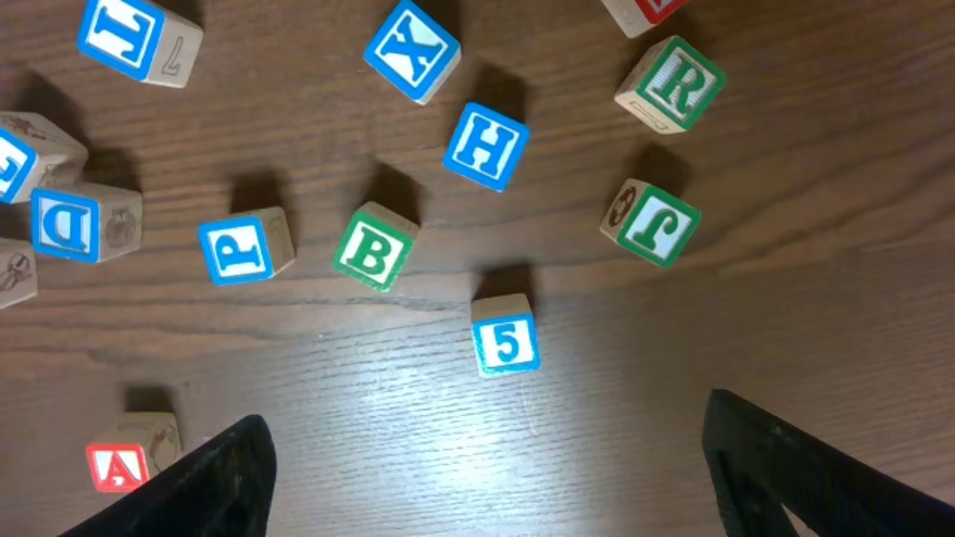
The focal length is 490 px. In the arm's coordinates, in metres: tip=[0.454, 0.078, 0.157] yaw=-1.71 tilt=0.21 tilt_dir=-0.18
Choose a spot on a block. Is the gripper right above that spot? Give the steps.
Block: at (141, 39)
Where the gripper would land: (471, 266)
Gap right in the picture ~ -0.138 m
Gap up in the picture ~ 0.103 m
Picture right, in the arm's axes = (cos(yaw), sin(yaw)) = (cos(-1.71), sin(-1.71)) = (-0.139, -0.990)
Picture up, in the arm's axes = (-sin(yaw), cos(yaw)) = (0.990, -0.139)
Move = gap right * picture right + gap up * picture up = -0.138 * (-0.139, -0.990) + 0.103 * (0.990, -0.139) = (0.121, 0.122) m
New position = tip + move = (0.454, 0.078) + (0.121, 0.122) = (0.575, 0.200) m
Length of the move = sqrt(0.121**2 + 0.122**2) = 0.172 m
Lined up (within 0.02 m)? 0.172 >= 0.02, so no
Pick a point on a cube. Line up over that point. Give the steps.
Cube: at (379, 237)
Where the gripper would land: (471, 266)
Gap right in the picture ~ -0.042 m
Gap up in the picture ~ 0.020 m
Picture right, in the arm's axes = (cos(yaw), sin(yaw)) = (cos(-1.71), sin(-1.71)) = (-0.139, -0.990)
Picture up, in the arm's axes = (-sin(yaw), cos(yaw)) = (0.990, -0.139)
Move = gap right * picture right + gap up * picture up = -0.042 * (-0.139, -0.990) + 0.020 * (0.990, -0.139) = (0.026, 0.039) m
New position = tip + move = (0.454, 0.078) + (0.026, 0.039) = (0.480, 0.117) m
Length of the move = sqrt(0.026**2 + 0.039**2) = 0.047 m
Lined up already (within 0.02 m)? 0.047 >= 0.02, so no
